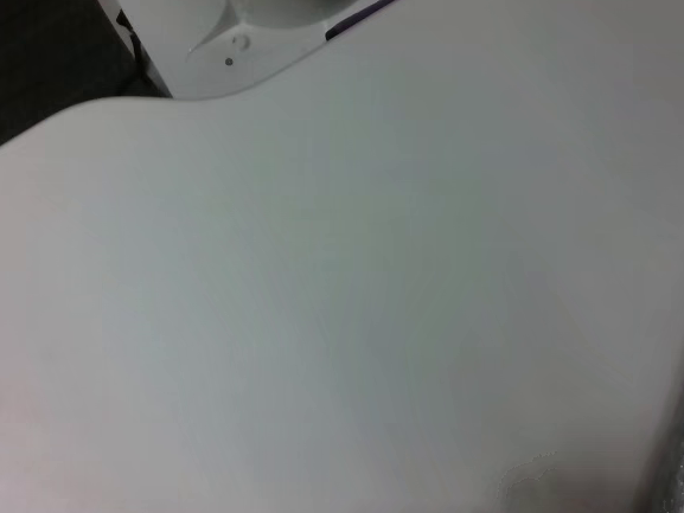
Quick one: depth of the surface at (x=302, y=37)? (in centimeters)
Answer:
73.8 centimeters
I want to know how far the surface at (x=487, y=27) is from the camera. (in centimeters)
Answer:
22.0 centimeters
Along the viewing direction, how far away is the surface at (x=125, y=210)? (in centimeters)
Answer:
22.2 centimeters
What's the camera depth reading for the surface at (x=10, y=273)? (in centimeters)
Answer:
22.3 centimeters
